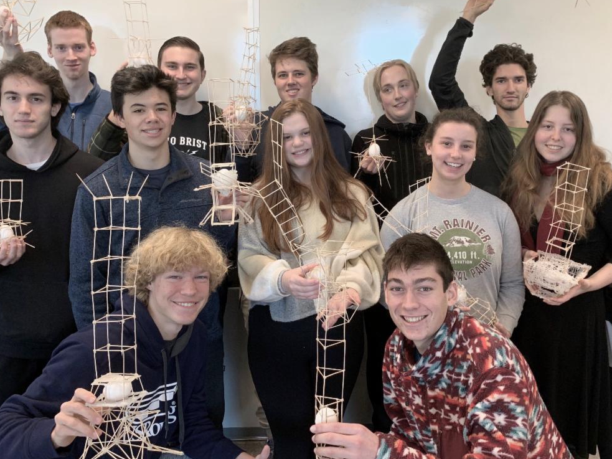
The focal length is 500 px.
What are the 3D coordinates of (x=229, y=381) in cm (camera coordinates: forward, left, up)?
(266, 40, -79)

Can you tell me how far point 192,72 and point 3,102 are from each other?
2.59 ft

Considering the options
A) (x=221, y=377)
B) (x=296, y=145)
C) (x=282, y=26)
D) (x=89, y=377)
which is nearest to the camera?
(x=89, y=377)

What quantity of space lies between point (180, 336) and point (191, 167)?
61 cm

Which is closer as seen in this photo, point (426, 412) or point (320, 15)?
point (426, 412)

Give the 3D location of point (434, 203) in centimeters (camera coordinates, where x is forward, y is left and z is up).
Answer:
(178, -46, 9)

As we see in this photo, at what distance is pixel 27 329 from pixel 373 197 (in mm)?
1271

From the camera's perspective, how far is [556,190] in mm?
1718

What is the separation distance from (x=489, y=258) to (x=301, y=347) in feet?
2.38

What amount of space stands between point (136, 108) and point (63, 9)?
4.09 ft

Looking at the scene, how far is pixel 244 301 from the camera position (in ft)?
6.56

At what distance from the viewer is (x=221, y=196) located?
154cm

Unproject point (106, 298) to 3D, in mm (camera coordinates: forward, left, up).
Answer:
(1540, 599, -207)

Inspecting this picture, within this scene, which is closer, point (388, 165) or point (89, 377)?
point (89, 377)

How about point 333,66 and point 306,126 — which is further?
point 333,66

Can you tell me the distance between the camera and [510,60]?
2.33 metres

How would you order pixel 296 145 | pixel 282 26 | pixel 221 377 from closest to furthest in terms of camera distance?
pixel 296 145 → pixel 221 377 → pixel 282 26

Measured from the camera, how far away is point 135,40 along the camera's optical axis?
246cm

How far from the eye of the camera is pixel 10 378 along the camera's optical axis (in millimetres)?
1779

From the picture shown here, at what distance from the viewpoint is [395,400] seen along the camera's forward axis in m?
1.41

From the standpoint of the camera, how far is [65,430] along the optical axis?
112 centimetres

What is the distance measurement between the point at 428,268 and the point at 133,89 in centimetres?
107

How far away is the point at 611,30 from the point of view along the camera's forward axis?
2558mm
